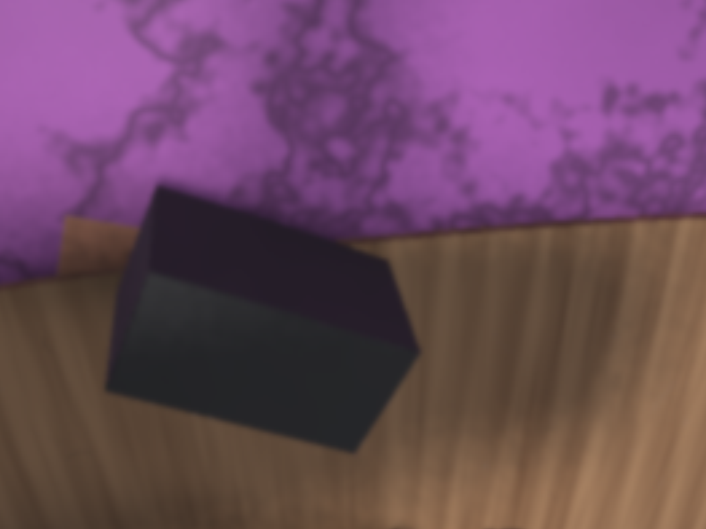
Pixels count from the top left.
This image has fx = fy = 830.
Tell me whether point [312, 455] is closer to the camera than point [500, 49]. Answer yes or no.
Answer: no
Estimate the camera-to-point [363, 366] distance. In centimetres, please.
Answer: 13.4
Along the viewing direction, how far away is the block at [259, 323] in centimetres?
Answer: 12.7
